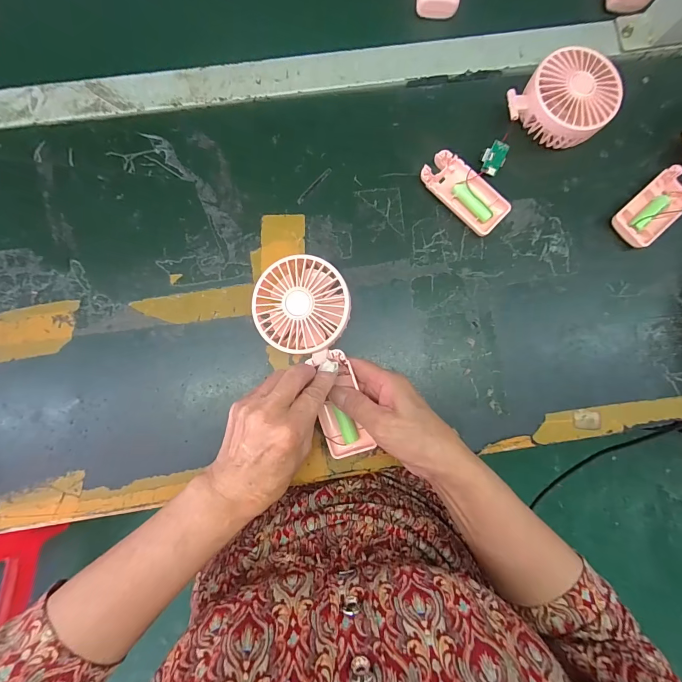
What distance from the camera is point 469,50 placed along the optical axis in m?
0.384

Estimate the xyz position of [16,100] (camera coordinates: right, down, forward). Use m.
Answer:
(-0.336, -0.249, 0.365)

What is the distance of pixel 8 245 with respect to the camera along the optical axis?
354 millimetres

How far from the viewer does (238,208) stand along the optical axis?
1.200ft

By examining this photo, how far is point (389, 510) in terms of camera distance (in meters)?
0.357

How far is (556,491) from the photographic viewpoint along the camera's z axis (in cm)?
105.6

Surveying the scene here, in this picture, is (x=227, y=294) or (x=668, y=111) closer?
(x=227, y=294)

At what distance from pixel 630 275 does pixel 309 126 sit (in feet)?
1.231

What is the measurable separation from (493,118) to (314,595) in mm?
474

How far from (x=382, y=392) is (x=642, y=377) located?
281 mm

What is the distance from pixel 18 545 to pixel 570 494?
5.032 ft

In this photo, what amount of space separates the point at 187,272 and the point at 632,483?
4.554 feet

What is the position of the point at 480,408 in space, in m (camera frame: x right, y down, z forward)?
(0.139, 0.067, 0.351)

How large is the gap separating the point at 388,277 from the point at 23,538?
1.192m

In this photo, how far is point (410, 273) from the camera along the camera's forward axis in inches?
14.33

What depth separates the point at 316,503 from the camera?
370 millimetres

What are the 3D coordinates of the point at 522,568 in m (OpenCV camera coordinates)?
(0.143, 0.179, 0.277)

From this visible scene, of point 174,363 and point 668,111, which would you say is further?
point 668,111

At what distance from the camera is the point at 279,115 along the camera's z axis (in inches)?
14.80

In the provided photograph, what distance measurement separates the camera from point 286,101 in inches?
14.85
